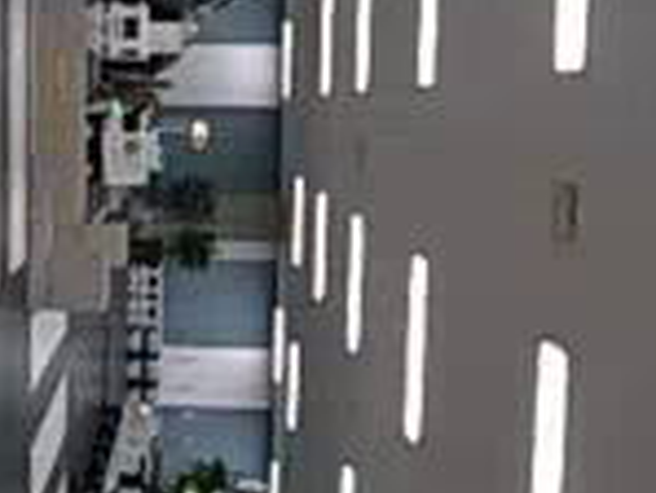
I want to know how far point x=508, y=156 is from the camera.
Roughly 5.02 metres.

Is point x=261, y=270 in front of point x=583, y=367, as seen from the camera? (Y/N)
N.

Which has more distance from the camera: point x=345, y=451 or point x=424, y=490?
Point x=345, y=451.

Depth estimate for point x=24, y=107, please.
Roughly 6.01 metres.

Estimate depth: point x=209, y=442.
Roughly 14.02 metres.

